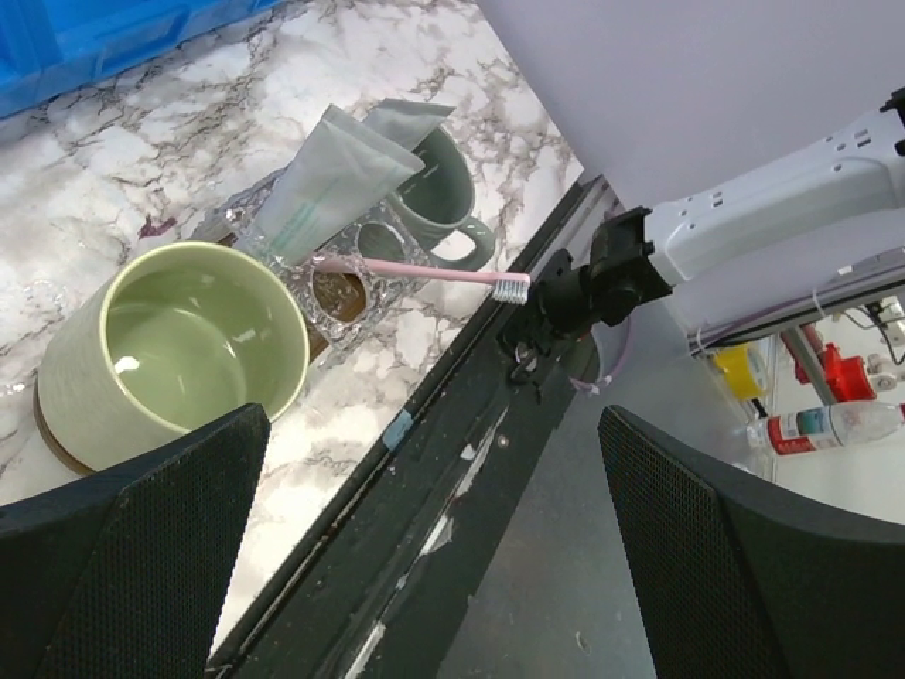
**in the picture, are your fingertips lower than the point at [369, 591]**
nope

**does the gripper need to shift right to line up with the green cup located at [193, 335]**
nope

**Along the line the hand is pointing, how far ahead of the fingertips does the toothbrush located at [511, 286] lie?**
15.1 centimeters

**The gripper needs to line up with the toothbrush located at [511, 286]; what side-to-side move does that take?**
3.8 centimeters to the right

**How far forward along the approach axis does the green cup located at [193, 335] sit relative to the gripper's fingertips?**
12.5 centimeters

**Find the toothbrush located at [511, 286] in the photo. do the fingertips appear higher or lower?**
lower

